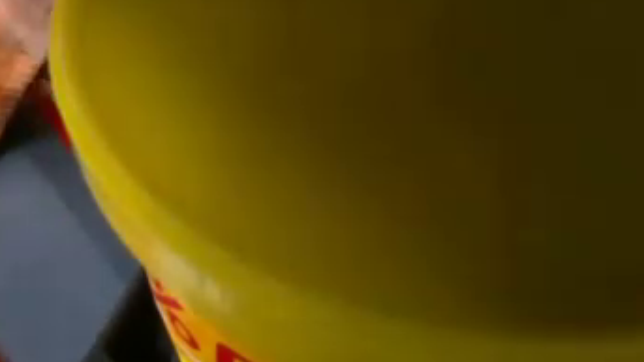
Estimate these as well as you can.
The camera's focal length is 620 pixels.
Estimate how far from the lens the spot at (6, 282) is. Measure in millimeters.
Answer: approx. 356 millimetres
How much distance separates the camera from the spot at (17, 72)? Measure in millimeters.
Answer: approx. 383 millimetres
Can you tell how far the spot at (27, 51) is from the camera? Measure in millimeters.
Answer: approx. 375 millimetres
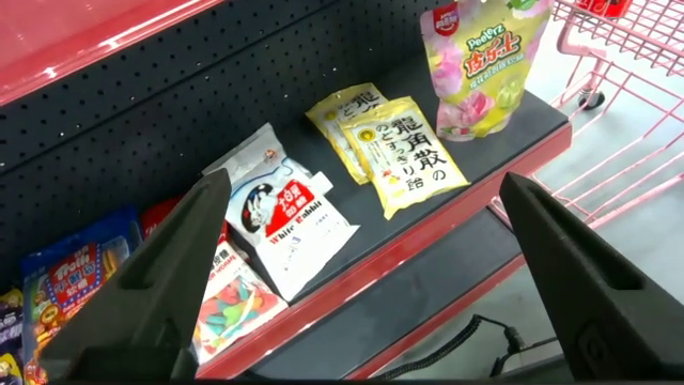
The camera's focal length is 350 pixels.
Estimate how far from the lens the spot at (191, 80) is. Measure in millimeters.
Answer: approx. 493 millimetres
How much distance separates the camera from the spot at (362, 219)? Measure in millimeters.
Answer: approx. 509 millimetres
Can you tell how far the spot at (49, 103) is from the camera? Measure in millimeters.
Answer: approx. 425 millimetres
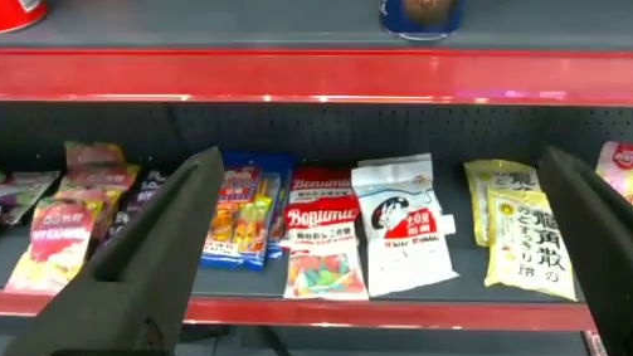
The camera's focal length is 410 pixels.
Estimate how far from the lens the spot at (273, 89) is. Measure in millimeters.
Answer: approx. 325 millimetres
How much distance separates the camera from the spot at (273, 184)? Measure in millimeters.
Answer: approx. 747 millimetres
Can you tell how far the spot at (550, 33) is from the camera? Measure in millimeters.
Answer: approx. 307 millimetres
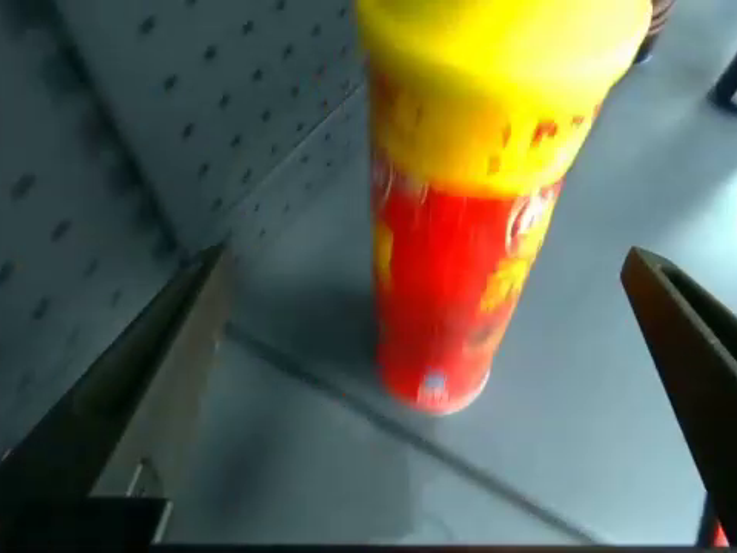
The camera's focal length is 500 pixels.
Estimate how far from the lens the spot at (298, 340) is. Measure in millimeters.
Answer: approx. 304 millimetres
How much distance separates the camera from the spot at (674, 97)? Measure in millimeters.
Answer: approx. 435 millimetres
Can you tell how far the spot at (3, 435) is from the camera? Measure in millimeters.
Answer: approx. 237 millimetres
